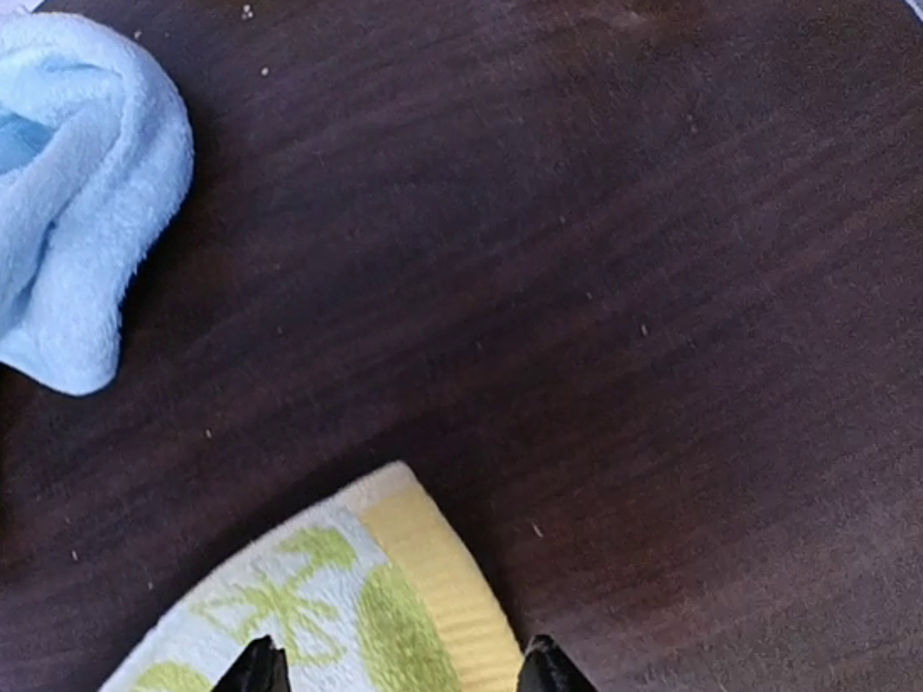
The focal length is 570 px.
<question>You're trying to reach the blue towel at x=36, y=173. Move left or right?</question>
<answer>left</answer>
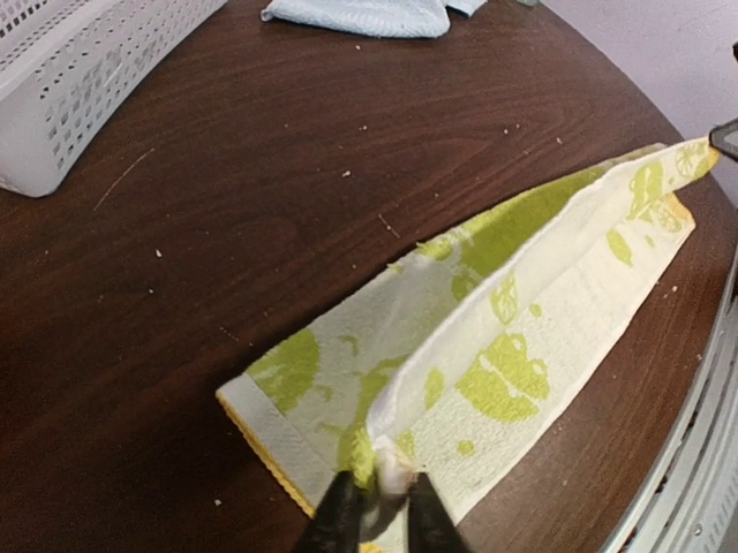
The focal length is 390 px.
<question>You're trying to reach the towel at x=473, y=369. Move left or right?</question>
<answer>right</answer>
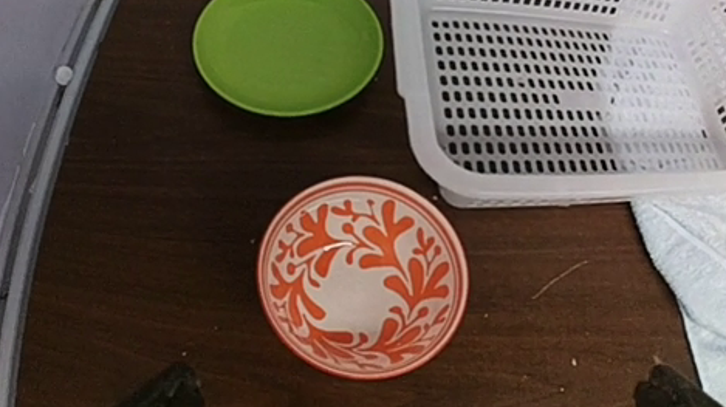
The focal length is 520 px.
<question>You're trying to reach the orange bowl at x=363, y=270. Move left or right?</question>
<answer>left</answer>
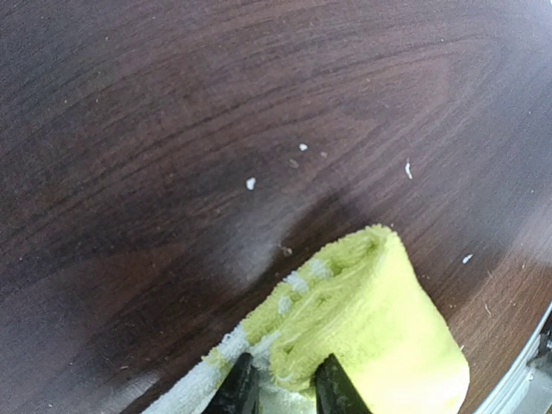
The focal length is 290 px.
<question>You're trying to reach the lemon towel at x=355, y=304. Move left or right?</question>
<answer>right</answer>
